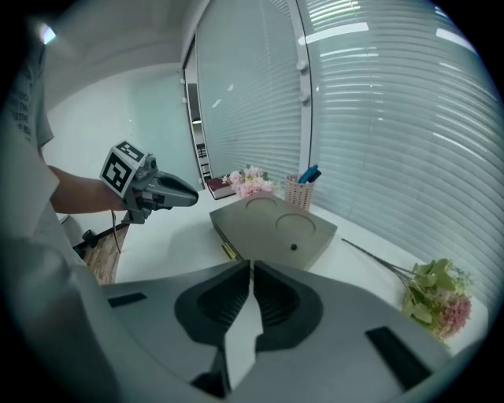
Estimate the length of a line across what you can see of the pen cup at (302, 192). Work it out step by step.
Real size: about 7.0 cm
Endpoints: (286, 189), (311, 194)
Apparent size = sqrt((311 - 286)^2 + (194 - 189)^2) = 25 px
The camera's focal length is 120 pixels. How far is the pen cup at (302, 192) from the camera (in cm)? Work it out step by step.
Distance from the camera = focal length * real size / apparent size = 120 * 7.0 / 25 = 33.6 cm
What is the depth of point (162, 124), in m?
1.400
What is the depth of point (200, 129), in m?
1.846
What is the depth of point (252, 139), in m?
0.559
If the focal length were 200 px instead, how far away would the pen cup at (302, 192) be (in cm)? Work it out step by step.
Distance from the camera = focal length * real size / apparent size = 200 * 7.0 / 25 = 56.0 cm
